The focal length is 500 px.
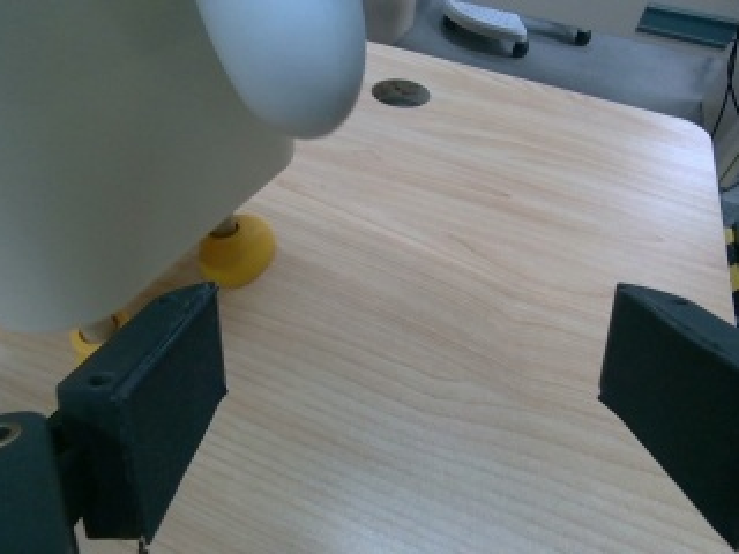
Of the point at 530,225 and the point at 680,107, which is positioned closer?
the point at 530,225

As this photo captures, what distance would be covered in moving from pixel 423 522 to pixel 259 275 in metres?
0.146

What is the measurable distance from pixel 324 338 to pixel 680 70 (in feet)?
7.126

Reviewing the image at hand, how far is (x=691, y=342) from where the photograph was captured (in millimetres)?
77

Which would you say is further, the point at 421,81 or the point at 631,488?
the point at 421,81

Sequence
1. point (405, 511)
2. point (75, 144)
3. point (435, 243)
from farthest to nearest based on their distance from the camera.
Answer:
point (435, 243), point (405, 511), point (75, 144)

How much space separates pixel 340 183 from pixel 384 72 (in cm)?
17.0

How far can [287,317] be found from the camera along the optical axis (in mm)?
251

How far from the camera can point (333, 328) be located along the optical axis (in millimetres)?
249

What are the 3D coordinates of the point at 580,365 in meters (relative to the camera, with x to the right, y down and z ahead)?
(0.103, 0.043, 0.244)

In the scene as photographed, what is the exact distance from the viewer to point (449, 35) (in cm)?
193.6

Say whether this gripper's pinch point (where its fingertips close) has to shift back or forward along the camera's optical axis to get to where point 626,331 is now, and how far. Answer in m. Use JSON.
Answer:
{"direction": "back", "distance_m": 0.021}

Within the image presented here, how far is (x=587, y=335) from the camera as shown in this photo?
0.844 ft

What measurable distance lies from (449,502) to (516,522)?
0.086 feet

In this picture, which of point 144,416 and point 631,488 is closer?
point 144,416

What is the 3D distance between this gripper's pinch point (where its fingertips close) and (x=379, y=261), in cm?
17.1

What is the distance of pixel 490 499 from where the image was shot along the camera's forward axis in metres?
0.197

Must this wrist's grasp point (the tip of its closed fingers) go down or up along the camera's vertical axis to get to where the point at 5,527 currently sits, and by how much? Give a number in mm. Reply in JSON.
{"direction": "down", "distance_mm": 17}

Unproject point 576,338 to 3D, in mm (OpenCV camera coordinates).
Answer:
(105, 31, 255)

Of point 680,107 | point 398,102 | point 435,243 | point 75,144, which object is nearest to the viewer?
point 75,144

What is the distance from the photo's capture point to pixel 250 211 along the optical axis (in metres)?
0.304

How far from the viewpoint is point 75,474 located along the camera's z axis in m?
0.063

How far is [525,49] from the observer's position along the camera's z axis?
1856 millimetres

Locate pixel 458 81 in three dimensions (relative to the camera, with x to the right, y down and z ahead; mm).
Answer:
(79, -172, 442)

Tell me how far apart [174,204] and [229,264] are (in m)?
0.089

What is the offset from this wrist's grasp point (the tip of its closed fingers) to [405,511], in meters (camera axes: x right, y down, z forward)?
(0.005, 0.083, 0.079)
